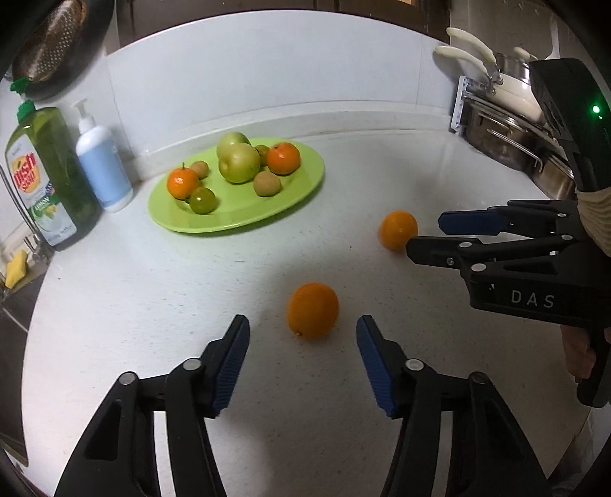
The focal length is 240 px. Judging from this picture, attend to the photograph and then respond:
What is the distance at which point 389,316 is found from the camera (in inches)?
6.00

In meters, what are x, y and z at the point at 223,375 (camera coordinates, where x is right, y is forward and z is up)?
(-0.028, 0.074, -0.042)

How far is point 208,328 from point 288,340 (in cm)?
5.8

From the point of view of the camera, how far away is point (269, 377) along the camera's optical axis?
0.424ft

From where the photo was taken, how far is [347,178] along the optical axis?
276mm

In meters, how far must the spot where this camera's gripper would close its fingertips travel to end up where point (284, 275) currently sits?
0.057

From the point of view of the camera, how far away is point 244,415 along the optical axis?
0.369 ft

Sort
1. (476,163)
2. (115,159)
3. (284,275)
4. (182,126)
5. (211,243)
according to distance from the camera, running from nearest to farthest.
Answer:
1. (284,275)
2. (211,243)
3. (115,159)
4. (182,126)
5. (476,163)

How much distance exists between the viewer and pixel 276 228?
21.7 centimetres

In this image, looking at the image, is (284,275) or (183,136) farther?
(183,136)

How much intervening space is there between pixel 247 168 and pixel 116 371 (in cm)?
23.9

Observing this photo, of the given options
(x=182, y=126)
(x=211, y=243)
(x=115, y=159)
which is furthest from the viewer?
(x=182, y=126)

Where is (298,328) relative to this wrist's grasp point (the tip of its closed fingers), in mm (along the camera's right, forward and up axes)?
(-2, 1, -5)

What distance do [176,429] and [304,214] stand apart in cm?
20.9

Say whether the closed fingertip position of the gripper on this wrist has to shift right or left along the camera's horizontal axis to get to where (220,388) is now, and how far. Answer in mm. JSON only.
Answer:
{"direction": "left", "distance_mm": 28}

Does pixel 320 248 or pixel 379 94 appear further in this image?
pixel 379 94

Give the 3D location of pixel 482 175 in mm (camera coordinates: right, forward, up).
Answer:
(316, 304, 148)

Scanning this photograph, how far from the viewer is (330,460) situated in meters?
0.093

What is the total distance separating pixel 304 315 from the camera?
13.0cm

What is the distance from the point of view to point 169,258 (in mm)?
199

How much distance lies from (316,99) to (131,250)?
376 millimetres

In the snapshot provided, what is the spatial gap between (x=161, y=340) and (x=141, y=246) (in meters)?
0.125

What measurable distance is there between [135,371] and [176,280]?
0.086 metres

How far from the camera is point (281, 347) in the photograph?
0.142 m

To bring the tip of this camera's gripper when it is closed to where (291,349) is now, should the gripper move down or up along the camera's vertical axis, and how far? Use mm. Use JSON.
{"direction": "down", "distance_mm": 22}

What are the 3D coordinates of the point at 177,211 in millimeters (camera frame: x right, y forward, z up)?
(-135, 225, 52)
